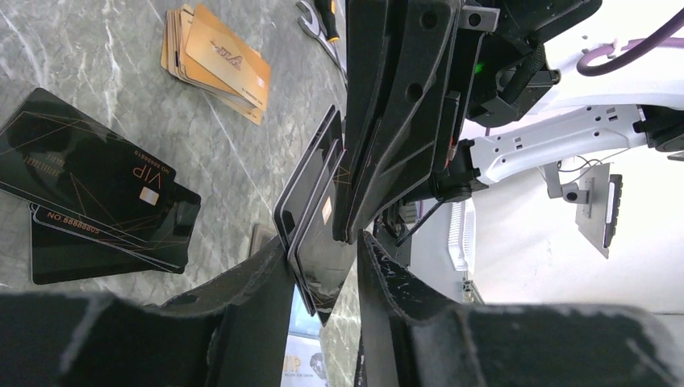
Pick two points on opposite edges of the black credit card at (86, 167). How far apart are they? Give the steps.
Actual span ≈ 5.5 cm
Endpoints: (60, 212), (108, 129)
Span in the image = √((108 − 60)² + (212 − 129)²) = 96 px
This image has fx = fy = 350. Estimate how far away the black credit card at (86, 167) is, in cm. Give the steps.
Distance from the camera = focal length × actual span ÷ span in the image = 350 × 5.5 ÷ 96 = 20.1 cm
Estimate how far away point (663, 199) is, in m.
1.31
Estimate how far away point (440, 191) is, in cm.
55.4
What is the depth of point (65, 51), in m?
0.20
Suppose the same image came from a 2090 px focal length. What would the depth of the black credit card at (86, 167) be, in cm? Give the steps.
Distance from the camera = focal length × actual span ÷ span in the image = 2090 × 5.5 ÷ 96 = 119.7 cm
